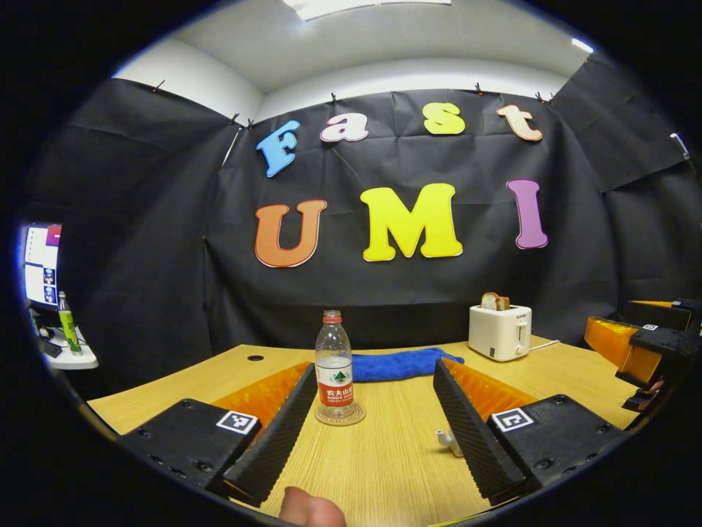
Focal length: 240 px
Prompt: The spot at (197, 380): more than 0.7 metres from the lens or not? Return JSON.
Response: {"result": false}

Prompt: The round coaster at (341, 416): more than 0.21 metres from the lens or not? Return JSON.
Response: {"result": true}

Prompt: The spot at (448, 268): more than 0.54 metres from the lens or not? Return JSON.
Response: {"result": true}

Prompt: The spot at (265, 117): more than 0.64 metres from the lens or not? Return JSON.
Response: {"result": true}

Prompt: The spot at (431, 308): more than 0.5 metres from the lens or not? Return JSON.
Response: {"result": true}

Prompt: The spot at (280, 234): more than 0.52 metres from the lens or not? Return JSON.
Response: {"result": true}

